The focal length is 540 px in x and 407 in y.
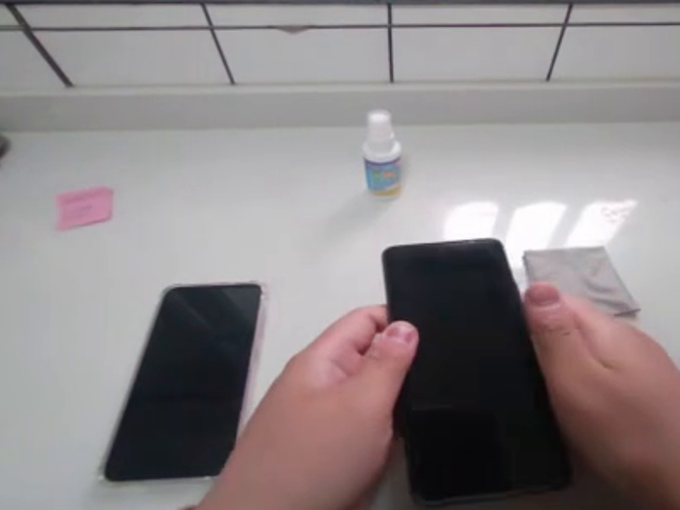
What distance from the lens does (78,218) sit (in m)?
0.48

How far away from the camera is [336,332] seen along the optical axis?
311mm

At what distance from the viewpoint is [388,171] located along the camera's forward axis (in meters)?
0.41

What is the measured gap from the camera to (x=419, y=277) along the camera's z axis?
32.8cm

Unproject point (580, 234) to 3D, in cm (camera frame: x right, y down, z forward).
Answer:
(19.2, -2.0, 41.5)

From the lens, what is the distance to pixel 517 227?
42.4cm

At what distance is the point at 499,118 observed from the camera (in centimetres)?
47.2

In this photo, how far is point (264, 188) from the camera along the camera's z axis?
48.2cm

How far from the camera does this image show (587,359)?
0.871ft

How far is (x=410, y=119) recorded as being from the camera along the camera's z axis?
18.94 inches
